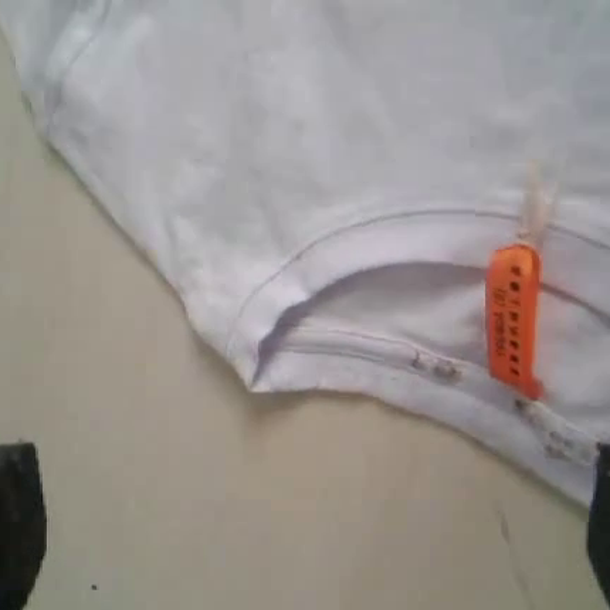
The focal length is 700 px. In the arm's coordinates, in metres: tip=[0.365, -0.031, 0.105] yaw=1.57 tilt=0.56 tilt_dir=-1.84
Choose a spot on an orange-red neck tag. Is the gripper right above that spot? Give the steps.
Orange-red neck tag: at (514, 319)
Where the gripper would land: (514, 342)
Offset right in the image ≈ 0.000 m
Offset up in the image ≈ 0.007 m
Image right, in the arm's axes = (cos(yaw), sin(yaw)) = (cos(1.57), sin(1.57)) = (0.001, 1.000)
Image up, in the arm's axes = (-sin(yaw), cos(yaw)) = (-1.000, 0.001)
Move = offset right × image right + offset up × image up = 0.000 × (0.001, 1.000) + 0.007 × (-1.000, 0.001) = (-0.007, 0.000) m
Goal = tip + move = (0.365, -0.031) + (-0.007, 0.000) = (0.358, -0.031) m
Length of the move = √((-0.007)² + 0.000²) = 0.007 m
Lined up (within 0.02 m)? 0.007 < 0.02, so yes
